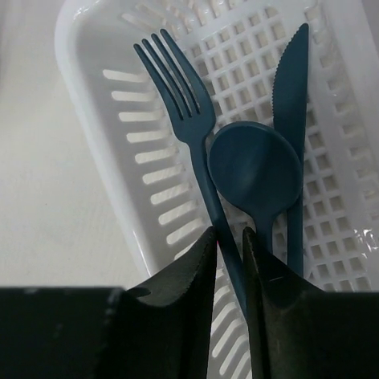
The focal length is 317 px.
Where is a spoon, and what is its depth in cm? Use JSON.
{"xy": [253, 169], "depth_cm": 13.2}
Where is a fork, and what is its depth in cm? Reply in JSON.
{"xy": [177, 89], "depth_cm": 14.4}
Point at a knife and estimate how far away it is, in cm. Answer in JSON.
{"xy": [293, 80], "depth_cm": 13.1}
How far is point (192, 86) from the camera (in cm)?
14.3
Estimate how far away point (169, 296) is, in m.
0.069
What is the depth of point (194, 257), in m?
0.103
